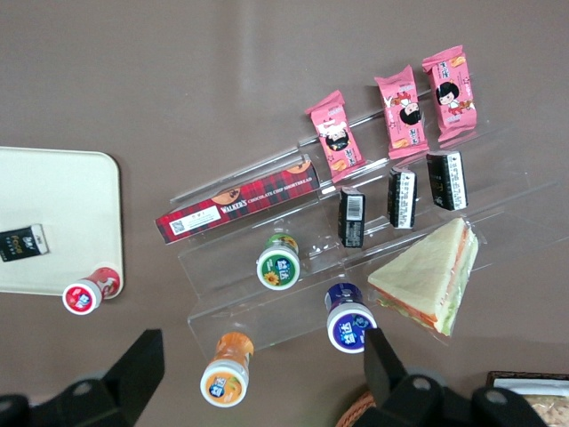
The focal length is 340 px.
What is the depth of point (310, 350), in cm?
64.2
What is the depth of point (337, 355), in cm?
64.1
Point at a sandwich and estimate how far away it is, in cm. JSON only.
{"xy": [421, 284], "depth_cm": 37.8}
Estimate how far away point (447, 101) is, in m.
0.486
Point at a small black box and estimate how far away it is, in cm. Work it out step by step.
Position in the image: (352, 200)
Endpoints: (338, 217), (364, 218)
Size in pixels = sqrt((364 - 338)^2 + (218 - 217)^2) = 26 px
Actual size: about 3.4 cm
Depth = focal length * actual size / size in pixels = 340 * 3.4 / 26 = 44.5 cm
